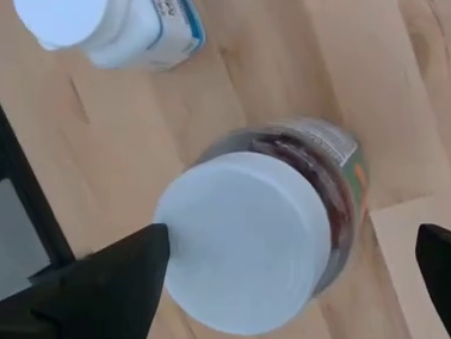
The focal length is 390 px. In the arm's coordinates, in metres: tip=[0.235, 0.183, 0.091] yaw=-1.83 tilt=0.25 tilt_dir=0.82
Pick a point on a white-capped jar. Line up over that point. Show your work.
White-capped jar: pixel (258, 235)
Going straight down, the gripper lands at: (299, 238)
Error right in the picture ~ -0.010 m
Error up in the picture ~ 0.005 m
Picture right, in the arm's axes = (cos(yaw), sin(yaw)) = (cos(-1.83), sin(-1.83)) = (-0.256, -0.967)
Picture up, in the arm's axes = (-sin(yaw), cos(yaw)) = (0.967, -0.256)
Move = error right * picture right + error up * picture up = -0.010 * (-0.256, -0.967) + 0.005 * (0.967, -0.256) = (0.007, 0.008) m
Goal = tip + move = (0.235, 0.183) + (0.007, 0.008) = (0.242, 0.191) m
Distance to move = sqrt(0.007**2 + 0.008**2) = 0.011 m
Lined up already (within 0.02 m)? 0.011 < 0.02, so yes
